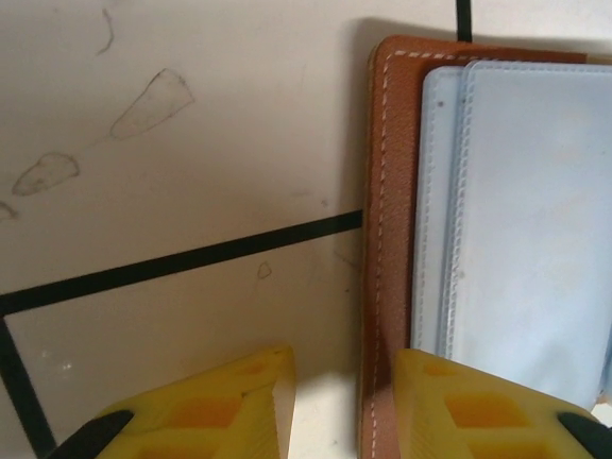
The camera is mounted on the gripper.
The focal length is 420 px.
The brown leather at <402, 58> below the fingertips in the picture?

no

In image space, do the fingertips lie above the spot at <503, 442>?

yes

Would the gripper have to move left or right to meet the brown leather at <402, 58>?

right

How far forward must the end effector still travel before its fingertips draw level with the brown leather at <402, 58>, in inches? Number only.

0.6

